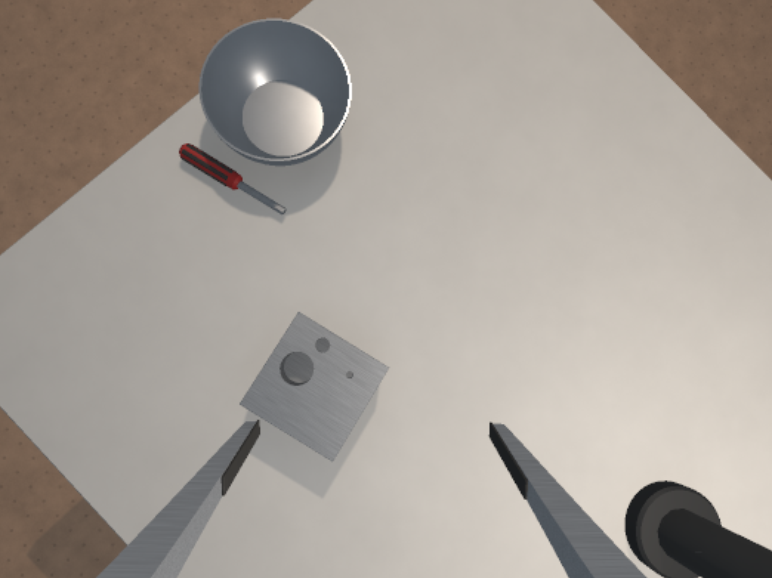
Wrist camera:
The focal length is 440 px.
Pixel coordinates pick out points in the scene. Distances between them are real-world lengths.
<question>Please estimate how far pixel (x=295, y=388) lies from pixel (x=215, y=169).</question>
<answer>23cm</answer>
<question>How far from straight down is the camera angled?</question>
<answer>10 deg</answer>
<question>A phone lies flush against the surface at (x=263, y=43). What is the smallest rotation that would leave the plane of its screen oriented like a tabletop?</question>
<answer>67 deg</answer>
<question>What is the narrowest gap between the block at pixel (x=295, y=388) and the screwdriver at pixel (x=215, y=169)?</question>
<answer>10cm</answer>
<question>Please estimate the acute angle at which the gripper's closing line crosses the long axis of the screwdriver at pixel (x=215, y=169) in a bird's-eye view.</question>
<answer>31 deg</answer>
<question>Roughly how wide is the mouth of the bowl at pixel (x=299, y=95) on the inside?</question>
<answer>14cm</answer>
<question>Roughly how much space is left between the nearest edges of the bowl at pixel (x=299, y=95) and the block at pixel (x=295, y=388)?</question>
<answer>14cm</answer>
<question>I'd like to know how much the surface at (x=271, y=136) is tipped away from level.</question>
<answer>0 deg</answer>
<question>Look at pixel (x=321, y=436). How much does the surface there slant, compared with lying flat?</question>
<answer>0 deg</answer>
